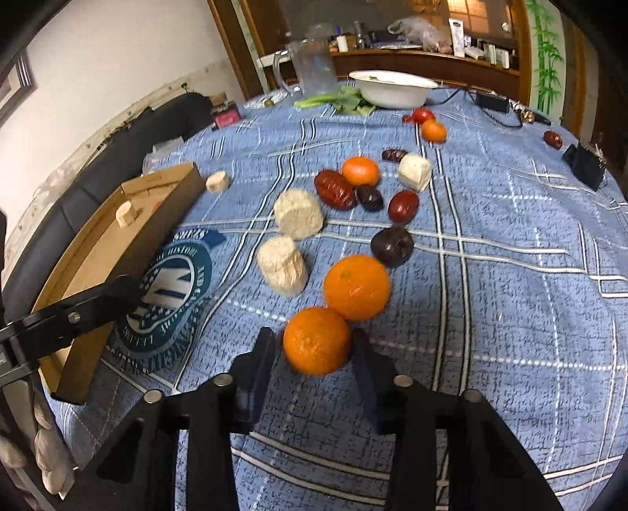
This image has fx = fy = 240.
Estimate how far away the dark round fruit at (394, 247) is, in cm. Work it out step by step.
True size ≈ 2.6 cm
Edge pixels: (378, 231), (407, 260)
Size in the image = √((407 − 378)² + (260 − 231)²) = 41 px
Depth = focal length × true size / size in the image = 240 × 2.6 / 41 = 15.2 cm
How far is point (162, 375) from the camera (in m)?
0.14
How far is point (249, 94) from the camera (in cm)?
119.7
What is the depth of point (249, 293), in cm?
16.2
